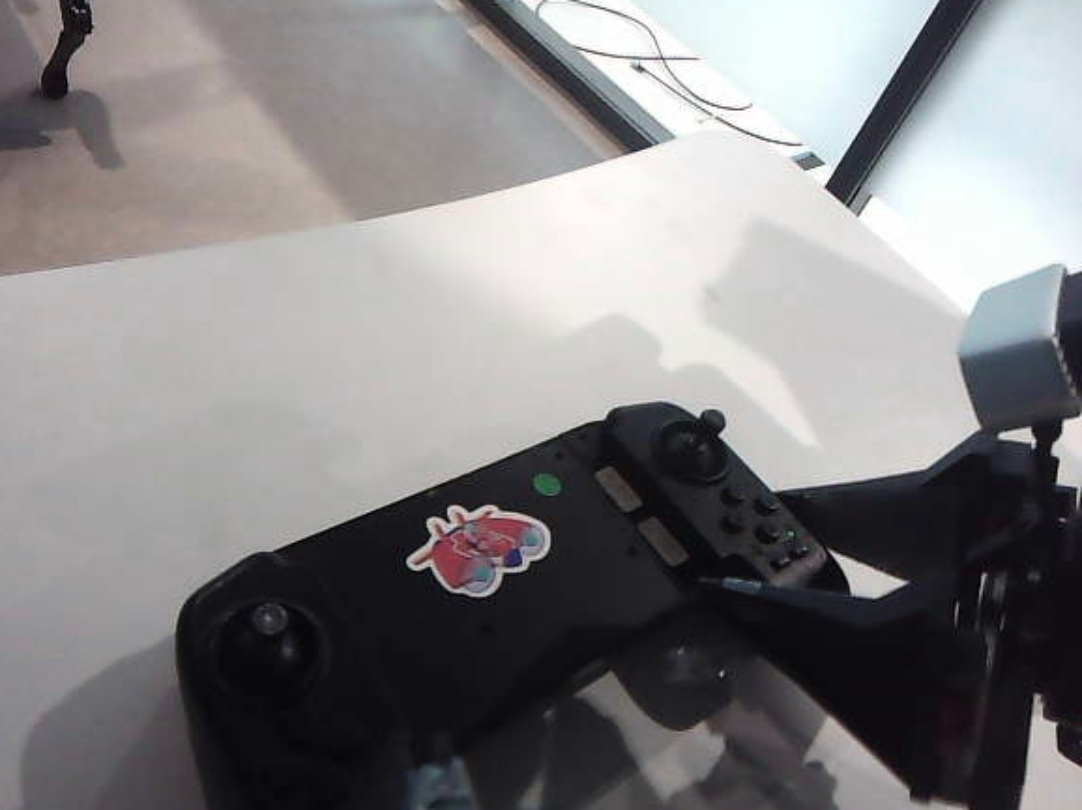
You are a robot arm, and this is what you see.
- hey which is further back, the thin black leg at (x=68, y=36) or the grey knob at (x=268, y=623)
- The thin black leg
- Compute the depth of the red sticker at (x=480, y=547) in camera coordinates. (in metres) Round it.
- Approx. 0.29 metres
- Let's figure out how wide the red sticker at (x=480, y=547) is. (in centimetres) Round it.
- Approx. 4 centimetres
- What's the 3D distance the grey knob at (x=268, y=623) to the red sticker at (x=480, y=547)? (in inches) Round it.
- Approx. 3 inches
